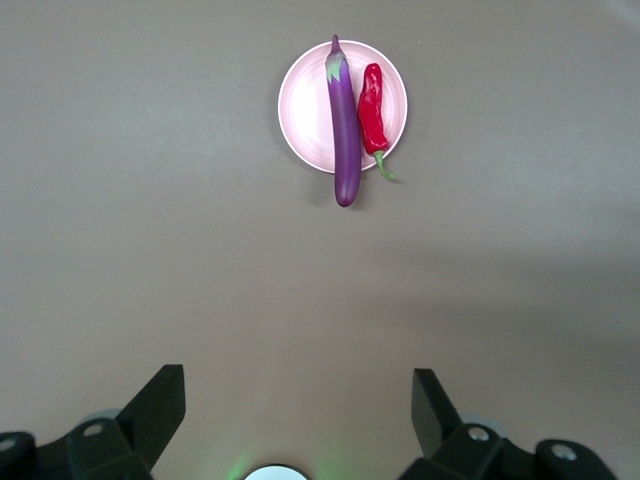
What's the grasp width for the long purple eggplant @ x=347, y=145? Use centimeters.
3.7 centimeters

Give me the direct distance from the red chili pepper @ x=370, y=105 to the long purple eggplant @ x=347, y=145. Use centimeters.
6.9 centimeters

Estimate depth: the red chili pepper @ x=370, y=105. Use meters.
0.573 meters

